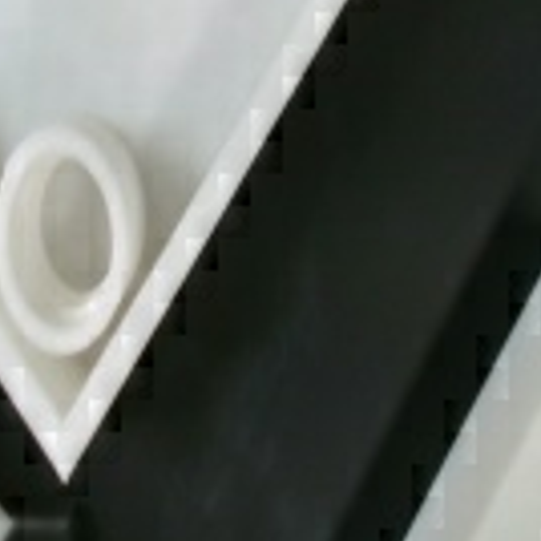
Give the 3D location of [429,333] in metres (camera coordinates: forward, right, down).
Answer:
(0.199, 0.051, 0.011)

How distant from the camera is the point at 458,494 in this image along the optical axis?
19.2cm

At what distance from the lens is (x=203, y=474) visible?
0.20m

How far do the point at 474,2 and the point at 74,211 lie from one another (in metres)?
0.12

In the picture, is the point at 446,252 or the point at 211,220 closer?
the point at 211,220

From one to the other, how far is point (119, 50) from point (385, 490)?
11.1 cm

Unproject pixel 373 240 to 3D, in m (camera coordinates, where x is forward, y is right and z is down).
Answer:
(0.195, 0.032, -0.005)

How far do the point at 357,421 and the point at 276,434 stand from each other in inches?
1.01

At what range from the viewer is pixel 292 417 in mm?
201

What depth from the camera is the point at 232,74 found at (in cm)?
18.4

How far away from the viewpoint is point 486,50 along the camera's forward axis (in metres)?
0.19

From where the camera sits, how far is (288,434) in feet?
0.66

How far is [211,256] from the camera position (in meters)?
0.20

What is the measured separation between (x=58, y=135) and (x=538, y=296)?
14.2 cm

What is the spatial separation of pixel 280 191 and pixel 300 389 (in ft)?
0.12

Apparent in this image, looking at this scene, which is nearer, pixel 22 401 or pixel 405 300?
pixel 22 401

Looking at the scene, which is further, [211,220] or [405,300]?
[405,300]

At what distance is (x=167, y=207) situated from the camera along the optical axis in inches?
7.42

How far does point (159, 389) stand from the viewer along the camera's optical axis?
0.652ft

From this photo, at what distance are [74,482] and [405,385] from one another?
4.07 inches

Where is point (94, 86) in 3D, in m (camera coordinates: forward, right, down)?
(0.183, -0.049, -0.029)
